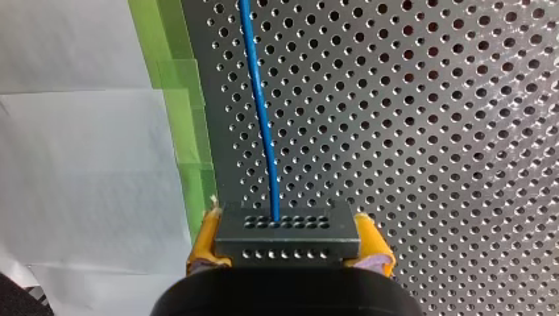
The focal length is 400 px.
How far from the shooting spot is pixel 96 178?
1.530 ft

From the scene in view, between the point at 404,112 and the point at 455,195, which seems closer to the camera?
the point at 404,112

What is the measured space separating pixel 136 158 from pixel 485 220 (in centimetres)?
37.2

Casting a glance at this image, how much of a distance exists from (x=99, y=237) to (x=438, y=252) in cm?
40.9

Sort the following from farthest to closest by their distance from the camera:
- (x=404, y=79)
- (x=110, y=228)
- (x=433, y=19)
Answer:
(x=110, y=228)
(x=404, y=79)
(x=433, y=19)

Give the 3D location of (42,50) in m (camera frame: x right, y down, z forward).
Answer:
(-0.243, -0.121, 0.405)

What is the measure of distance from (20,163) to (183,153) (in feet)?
0.710

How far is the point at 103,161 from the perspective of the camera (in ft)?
1.485

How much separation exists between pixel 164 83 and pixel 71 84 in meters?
0.105

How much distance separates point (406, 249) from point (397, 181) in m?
0.083

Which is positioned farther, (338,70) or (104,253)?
(104,253)

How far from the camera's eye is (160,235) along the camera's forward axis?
0.480m

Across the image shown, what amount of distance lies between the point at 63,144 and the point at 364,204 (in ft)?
1.121

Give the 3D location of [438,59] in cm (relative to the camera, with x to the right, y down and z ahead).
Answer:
(13.5, -9.4, 34.4)

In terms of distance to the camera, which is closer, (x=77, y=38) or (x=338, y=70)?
(x=338, y=70)

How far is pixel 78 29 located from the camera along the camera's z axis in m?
0.387

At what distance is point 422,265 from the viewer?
1.415 ft

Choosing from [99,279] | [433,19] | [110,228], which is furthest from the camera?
[99,279]

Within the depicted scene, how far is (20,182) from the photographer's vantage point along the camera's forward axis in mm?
493

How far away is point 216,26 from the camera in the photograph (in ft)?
1.190

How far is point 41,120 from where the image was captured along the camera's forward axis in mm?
442

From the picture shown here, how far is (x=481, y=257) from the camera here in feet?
1.363

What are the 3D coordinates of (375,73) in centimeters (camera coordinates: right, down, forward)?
(8.4, -8.7, 35.8)
